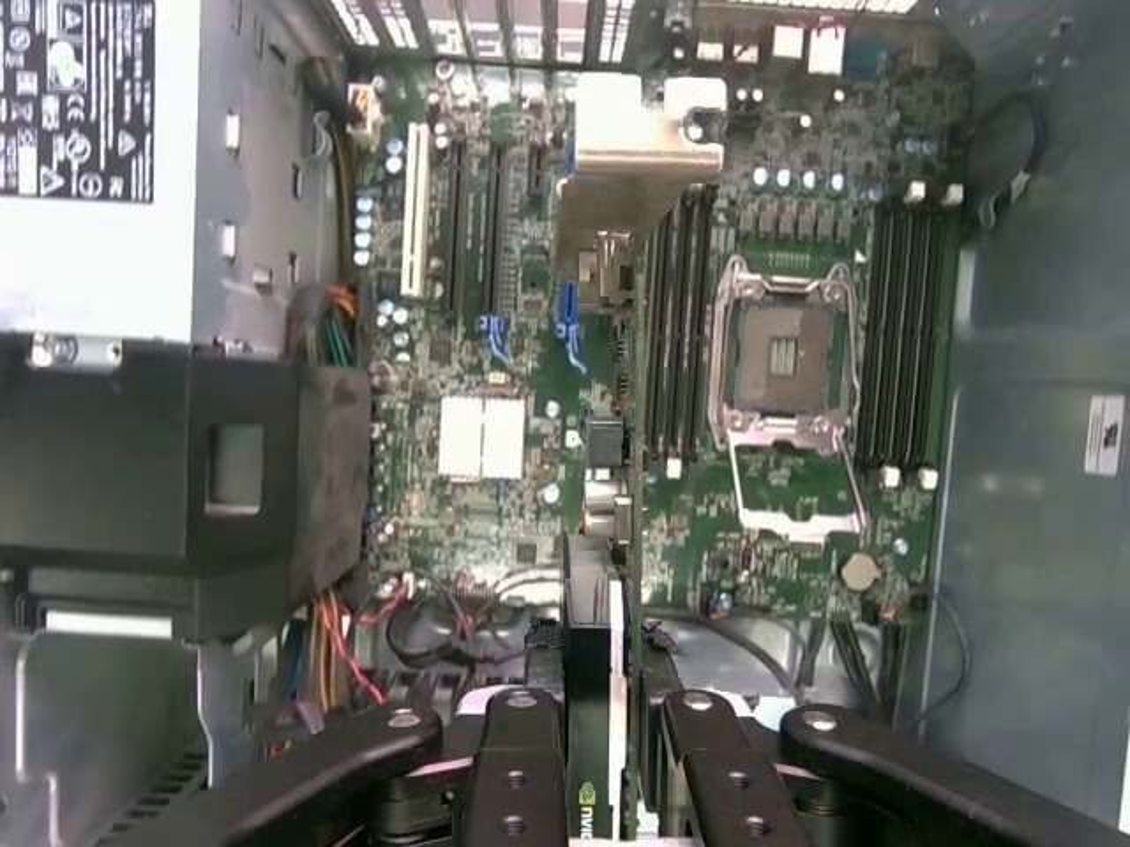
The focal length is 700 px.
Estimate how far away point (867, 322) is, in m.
0.37
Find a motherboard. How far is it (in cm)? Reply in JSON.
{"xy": [763, 353], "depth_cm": 37.0}
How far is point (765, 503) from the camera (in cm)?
37.8
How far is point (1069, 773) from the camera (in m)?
0.27
